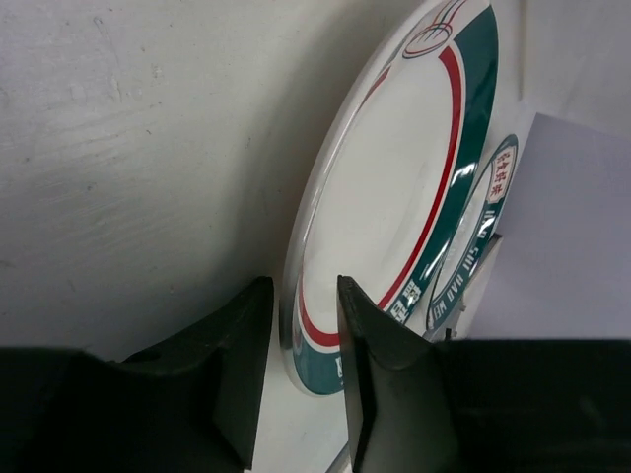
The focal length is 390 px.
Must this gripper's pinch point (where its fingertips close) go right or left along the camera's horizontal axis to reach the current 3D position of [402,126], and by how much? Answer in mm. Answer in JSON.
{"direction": "right", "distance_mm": 45}

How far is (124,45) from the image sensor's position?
76mm

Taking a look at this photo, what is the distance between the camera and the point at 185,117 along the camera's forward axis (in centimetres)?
9.3

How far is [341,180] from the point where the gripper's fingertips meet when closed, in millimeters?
44

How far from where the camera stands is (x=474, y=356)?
34 millimetres

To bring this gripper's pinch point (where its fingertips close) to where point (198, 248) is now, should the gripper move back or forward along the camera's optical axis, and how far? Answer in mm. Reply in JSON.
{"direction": "back", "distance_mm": 36}

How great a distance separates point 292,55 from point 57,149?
7.0cm

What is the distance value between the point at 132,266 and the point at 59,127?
3.7 cm

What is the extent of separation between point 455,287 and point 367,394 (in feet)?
1.190

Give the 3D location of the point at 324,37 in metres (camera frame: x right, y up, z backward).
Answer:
(0.002, 0.065, -0.122)

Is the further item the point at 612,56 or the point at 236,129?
the point at 612,56

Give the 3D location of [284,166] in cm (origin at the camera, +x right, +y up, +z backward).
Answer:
(-1.1, 2.6, -13.1)

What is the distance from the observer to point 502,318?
80.6 centimetres

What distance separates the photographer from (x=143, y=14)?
77 mm

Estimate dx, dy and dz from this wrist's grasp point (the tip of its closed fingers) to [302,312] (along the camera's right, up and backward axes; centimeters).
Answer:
(-0.1, -1.4, -1.6)

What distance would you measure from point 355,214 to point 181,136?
0.321 feet

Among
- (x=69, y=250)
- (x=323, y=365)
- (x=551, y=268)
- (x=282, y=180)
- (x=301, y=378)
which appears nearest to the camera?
(x=69, y=250)

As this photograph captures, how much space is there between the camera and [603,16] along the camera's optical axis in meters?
0.251

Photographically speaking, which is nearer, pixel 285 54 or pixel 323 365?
pixel 285 54

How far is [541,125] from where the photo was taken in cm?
59.5

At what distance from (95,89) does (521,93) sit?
0.424 metres

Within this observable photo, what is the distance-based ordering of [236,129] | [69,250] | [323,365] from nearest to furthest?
[69,250] < [236,129] < [323,365]

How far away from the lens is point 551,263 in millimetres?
692

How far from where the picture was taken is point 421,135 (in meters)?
0.202

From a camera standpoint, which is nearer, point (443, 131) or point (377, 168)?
point (377, 168)

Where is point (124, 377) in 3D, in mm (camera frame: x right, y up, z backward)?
(-22, -16, -44)

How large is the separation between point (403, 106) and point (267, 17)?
0.087 metres
